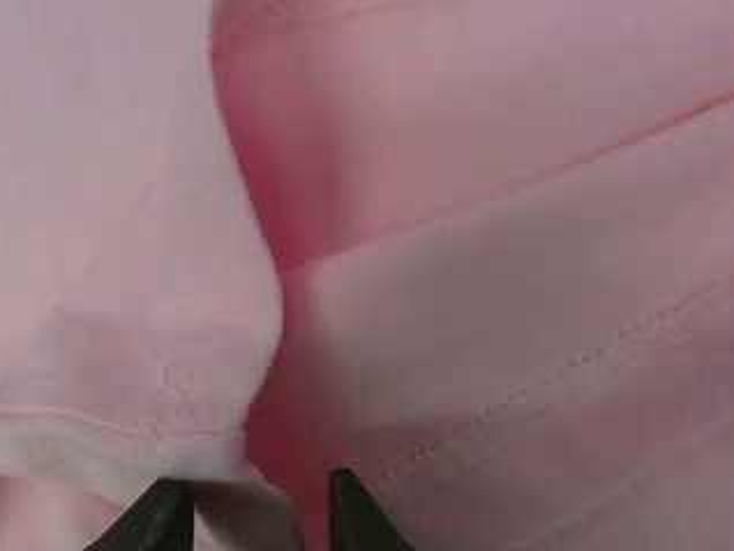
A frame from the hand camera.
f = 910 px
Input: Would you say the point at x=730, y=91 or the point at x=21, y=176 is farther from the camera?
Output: The point at x=21, y=176
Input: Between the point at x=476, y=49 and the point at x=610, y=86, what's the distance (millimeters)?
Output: 21 mm
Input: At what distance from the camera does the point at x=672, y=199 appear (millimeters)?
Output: 139 mm
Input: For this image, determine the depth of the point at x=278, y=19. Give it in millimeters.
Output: 156 mm
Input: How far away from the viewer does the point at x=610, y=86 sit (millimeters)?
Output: 141 mm
